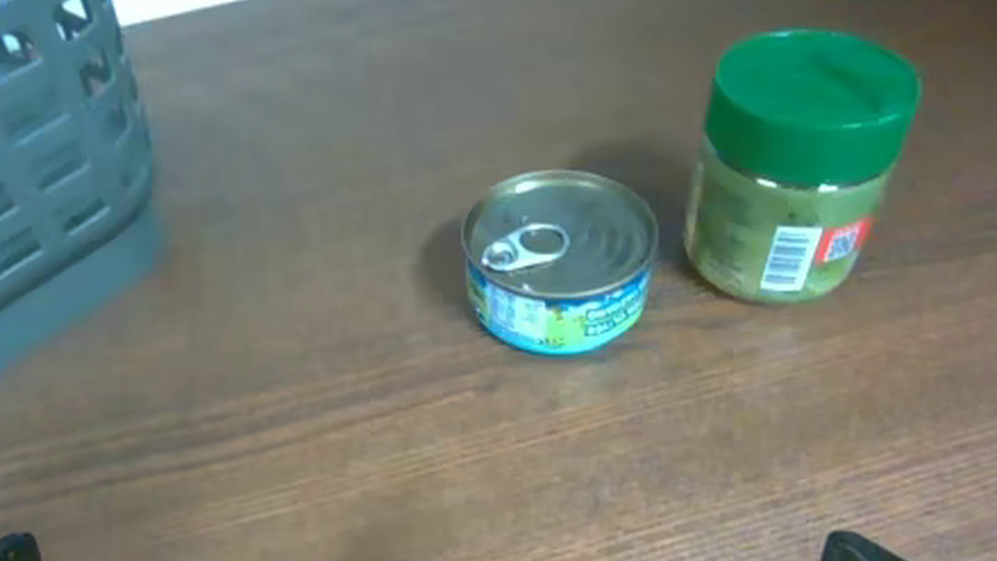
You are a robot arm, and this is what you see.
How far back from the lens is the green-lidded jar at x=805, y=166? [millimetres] The camera is 246 mm from the green-lidded jar at x=805, y=166.
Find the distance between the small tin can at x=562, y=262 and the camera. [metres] Approximately 0.278 m.
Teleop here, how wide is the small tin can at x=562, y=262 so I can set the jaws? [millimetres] Just about 68 mm.
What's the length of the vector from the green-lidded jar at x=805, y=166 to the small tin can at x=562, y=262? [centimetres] They're about 8.8 cm apart.
